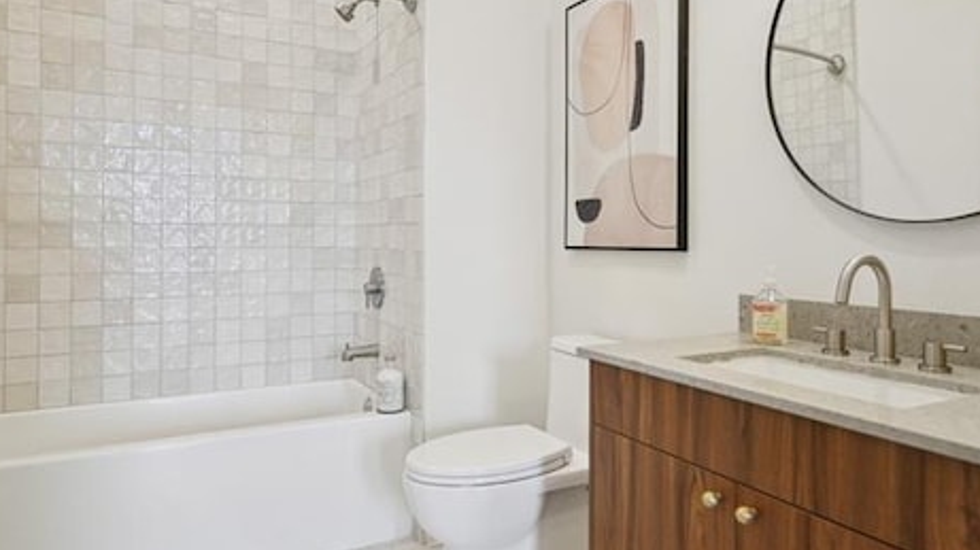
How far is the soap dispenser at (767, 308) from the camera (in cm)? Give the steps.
Endpoints: (769, 279), (769, 345)
Actual size ~ 15.4 cm
Size in pixels = 345 - 279 = 66 px
Focal length ~ 640 px
Depth = focal length * actual size / size in pixels = 640 * 15.4 / 66 = 149.3 cm
